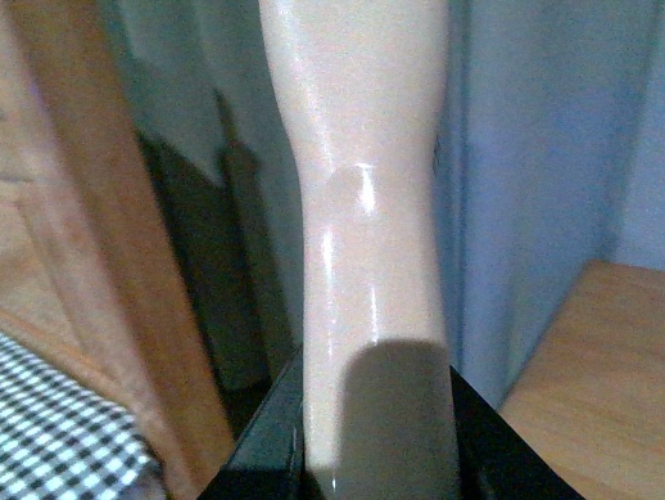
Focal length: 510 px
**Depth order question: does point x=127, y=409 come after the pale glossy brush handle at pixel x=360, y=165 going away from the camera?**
Yep

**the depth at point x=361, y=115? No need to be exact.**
Roughly 9 centimetres.

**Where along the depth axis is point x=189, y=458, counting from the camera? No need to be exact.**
I'd say 45 centimetres.

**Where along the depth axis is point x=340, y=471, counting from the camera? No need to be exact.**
7 centimetres or so.

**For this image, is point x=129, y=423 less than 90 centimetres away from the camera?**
Yep

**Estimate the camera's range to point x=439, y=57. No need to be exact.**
It's about 9 centimetres away.

